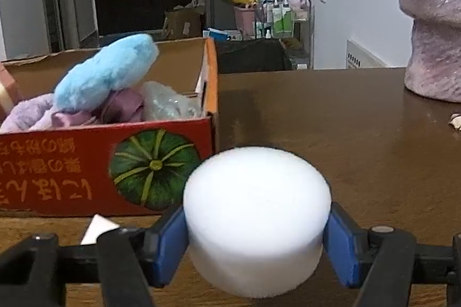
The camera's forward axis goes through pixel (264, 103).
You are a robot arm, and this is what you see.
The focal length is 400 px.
Can you work out the 3D position of the white round foam sponge relative to the camera? Please use x right, y down, z forward and give the numbers in cm. -> (0.0, 3.2, 12.5)
